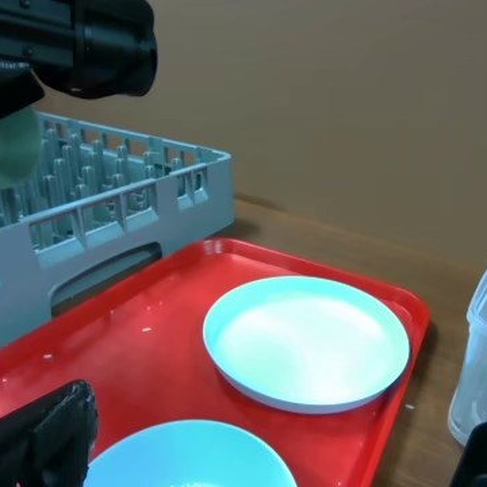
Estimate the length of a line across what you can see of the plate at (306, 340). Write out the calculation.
True size ~ 18.1 cm
Opposite edges: (205, 328), (407, 362)
Apparent size = sqrt((407 - 205)**2 + (362 - 328)**2) = 205 px
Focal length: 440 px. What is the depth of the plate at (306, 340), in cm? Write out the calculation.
Distance = focal length * true size / apparent size = 440 * 18.1 / 205 = 38.8 cm
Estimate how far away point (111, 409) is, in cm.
32.0
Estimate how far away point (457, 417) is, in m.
0.329
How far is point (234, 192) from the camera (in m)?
0.757
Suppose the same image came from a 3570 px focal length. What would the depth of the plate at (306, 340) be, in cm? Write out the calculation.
Distance = focal length * true size / apparent size = 3570 * 18.1 / 205 = 315.2 cm
